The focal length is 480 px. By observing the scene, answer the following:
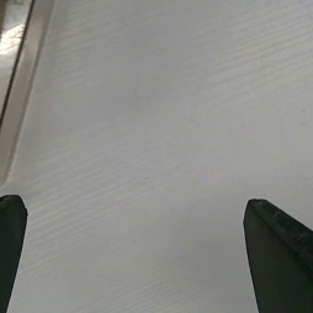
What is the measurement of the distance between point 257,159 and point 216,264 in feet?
0.23

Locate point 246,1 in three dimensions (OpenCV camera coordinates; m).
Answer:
(0.057, -0.097, 0.302)

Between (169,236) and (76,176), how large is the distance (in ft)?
0.23

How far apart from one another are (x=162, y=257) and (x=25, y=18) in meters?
0.17

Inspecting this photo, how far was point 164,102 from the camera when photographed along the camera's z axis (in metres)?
0.30

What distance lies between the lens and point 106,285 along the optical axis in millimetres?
301

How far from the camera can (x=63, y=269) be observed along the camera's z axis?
29.8 centimetres

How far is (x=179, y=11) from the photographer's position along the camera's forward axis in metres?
0.30

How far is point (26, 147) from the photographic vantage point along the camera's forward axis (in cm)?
29.2

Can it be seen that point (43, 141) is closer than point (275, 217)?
No

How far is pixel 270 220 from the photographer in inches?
4.73

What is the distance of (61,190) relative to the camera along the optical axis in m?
0.29

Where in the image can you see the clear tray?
(27, 59)

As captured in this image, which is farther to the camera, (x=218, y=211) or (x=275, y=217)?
(x=218, y=211)

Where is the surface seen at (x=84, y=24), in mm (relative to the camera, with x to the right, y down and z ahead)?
(-44, -81, 292)

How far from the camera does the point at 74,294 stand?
299mm

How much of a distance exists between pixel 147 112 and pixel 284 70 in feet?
0.30
